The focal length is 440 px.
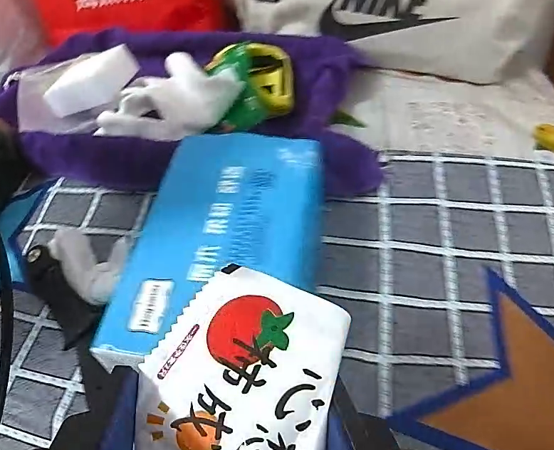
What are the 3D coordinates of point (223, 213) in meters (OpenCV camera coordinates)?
(-0.027, -0.006, 0.220)

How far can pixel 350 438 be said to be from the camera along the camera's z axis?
3.38 inches

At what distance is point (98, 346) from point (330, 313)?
4.46 inches

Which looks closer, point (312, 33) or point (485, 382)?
point (485, 382)

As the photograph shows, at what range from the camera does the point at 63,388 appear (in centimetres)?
21.3

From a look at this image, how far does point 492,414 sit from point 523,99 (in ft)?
1.196

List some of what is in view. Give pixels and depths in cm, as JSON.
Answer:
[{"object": "checked bedspread", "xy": [537, 223], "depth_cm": 27.6}, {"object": "white glove", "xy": [159, 102], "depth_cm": 33.3}, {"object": "purple cloth", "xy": [109, 160], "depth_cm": 31.2}, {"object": "green packet", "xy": [242, 107], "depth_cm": 33.1}, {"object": "white snack packet", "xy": [245, 409], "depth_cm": 10.1}, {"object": "white sponge block", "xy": [92, 81], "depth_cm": 33.8}]

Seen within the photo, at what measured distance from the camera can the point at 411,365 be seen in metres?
0.219

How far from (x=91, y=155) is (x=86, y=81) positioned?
0.079 metres

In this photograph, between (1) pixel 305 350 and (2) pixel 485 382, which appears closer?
(1) pixel 305 350

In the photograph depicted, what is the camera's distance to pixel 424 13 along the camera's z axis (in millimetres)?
392

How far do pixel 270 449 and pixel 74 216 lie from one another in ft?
0.889

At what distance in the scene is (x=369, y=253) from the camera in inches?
10.68

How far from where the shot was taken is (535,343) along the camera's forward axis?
0.737 feet

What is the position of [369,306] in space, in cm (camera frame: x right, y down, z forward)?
(5.4, 4.6, 24.6)

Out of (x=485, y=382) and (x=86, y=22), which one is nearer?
(x=485, y=382)

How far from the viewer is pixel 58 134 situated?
32.0 cm

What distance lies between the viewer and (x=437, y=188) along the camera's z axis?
30.2cm
